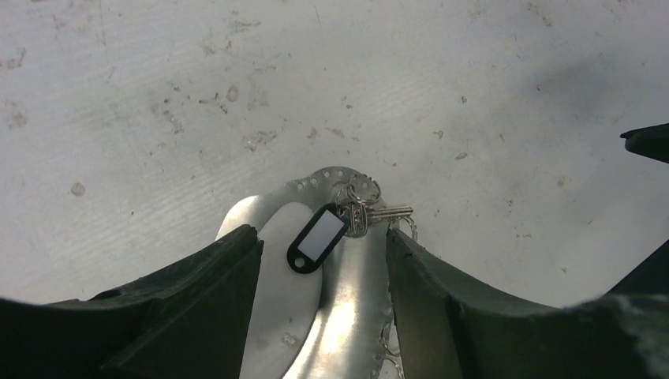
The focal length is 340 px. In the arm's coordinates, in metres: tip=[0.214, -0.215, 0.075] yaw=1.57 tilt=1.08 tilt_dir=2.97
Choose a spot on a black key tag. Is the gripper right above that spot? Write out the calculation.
Black key tag: pixel (326, 228)
Going straight down, the gripper lands at: (294, 238)
Error right in the picture ≈ 0.019 m
Error up in the picture ≈ 0.006 m
Picture right, in the arm's axes = (cos(yaw), sin(yaw)) = (cos(1.57), sin(1.57)) = (0.001, 1.000)
Picture up, in the arm's axes = (-sin(yaw), cos(yaw)) = (-1.000, 0.001)
Move = error right × picture right + error up × picture up = 0.019 × (0.001, 1.000) + 0.006 × (-1.000, 0.001) = (-0.006, 0.019) m
New position = tip + move = (0.214, -0.215) + (-0.006, 0.019) = (0.208, -0.196) m
Length of the move = √((-0.006)² + 0.019²) = 0.01992 m
Lined up (within 0.02 m)? 0.01992 < 0.02, so yes
